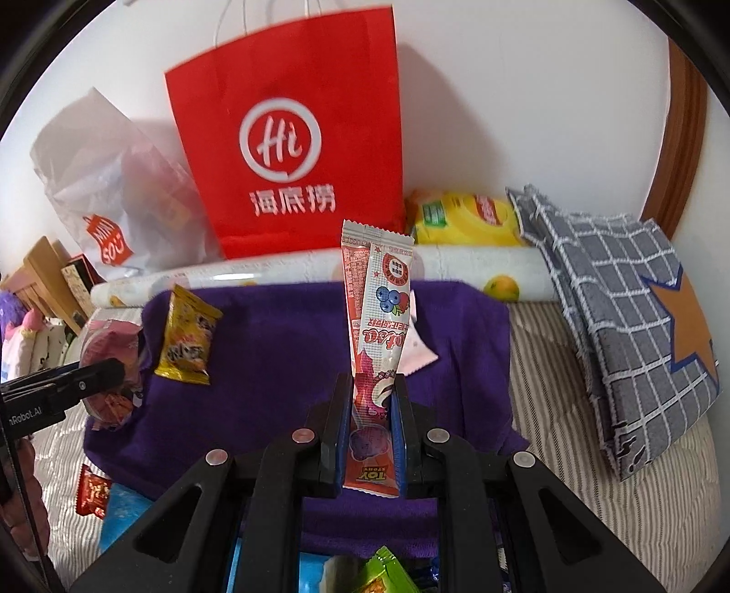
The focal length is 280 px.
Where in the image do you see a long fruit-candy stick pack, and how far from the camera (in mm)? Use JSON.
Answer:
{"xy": [379, 319], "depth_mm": 105}

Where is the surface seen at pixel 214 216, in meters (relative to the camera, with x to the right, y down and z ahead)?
(-0.181, -0.110, 0.278)

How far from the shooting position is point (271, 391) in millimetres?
208

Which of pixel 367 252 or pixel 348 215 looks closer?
pixel 367 252

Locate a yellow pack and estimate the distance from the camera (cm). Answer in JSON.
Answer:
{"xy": [461, 219], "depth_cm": 29.3}

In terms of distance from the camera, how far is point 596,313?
0.558 feet

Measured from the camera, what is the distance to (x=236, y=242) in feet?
0.994

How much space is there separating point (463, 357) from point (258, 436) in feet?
0.541

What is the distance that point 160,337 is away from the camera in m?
0.235

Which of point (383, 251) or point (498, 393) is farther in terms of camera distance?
point (498, 393)

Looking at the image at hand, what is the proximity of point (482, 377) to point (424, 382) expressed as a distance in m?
0.044

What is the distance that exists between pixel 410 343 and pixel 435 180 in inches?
9.52

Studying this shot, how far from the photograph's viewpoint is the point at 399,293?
0.352ft

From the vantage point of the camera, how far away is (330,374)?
216 millimetres

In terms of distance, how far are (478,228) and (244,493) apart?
0.310m

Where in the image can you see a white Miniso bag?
(114, 201)

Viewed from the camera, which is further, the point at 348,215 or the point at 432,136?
the point at 432,136

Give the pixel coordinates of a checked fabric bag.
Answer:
[630,319]

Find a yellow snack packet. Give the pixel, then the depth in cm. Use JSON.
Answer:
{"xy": [187, 340], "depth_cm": 20.4}

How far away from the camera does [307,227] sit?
0.281 m

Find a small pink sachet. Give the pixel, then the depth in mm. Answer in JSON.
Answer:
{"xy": [420, 351], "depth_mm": 208}

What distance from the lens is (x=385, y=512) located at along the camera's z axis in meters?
0.142

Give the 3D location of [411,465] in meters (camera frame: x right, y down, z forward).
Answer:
(0.011, 0.041, 0.066)
